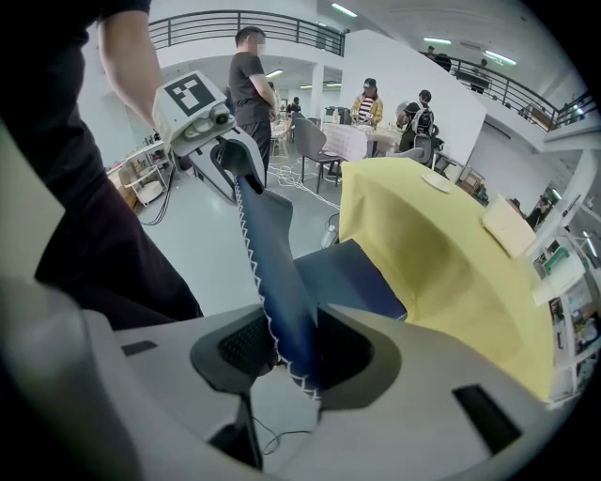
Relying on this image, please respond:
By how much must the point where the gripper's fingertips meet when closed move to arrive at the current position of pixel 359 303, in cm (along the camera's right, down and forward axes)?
(22.5, 19.4, 34.8)

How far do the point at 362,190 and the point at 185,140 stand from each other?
516 mm

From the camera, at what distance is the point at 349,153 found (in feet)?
4.867

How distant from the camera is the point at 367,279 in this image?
1.674ft

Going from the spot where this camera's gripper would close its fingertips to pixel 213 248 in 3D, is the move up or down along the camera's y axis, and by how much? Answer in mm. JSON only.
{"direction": "down", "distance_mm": 71}

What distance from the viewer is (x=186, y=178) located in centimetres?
213.4

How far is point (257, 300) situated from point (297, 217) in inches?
35.05

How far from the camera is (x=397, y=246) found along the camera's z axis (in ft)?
1.306

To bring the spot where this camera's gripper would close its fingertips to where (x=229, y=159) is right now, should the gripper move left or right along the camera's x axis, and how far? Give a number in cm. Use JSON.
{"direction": "left", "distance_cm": 11.2}

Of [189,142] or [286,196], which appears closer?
[189,142]

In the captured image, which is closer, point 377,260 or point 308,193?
point 377,260

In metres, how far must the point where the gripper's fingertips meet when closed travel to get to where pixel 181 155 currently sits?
0.211

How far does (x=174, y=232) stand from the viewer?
4.227 ft

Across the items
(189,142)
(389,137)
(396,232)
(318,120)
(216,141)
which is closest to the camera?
(189,142)

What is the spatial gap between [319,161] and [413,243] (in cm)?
139.6

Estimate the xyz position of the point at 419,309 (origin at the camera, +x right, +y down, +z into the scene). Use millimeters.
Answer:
(388, 239, 339)

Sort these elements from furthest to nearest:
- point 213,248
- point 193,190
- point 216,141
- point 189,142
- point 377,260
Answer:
point 193,190
point 213,248
point 377,260
point 216,141
point 189,142

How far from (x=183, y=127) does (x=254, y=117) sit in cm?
118.7

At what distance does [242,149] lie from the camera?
0.644ft

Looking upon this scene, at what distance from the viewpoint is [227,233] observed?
1305 mm

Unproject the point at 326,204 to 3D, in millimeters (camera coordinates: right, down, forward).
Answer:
(333, -365, 1640)

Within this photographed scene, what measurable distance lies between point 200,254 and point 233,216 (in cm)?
53.8

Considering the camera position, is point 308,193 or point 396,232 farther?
point 308,193

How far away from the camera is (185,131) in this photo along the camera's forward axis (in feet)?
0.419

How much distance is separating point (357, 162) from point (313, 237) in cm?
84.5

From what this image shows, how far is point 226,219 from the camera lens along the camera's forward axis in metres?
1.437

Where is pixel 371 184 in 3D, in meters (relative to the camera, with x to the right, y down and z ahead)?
(0.245, -0.169, 0.428)
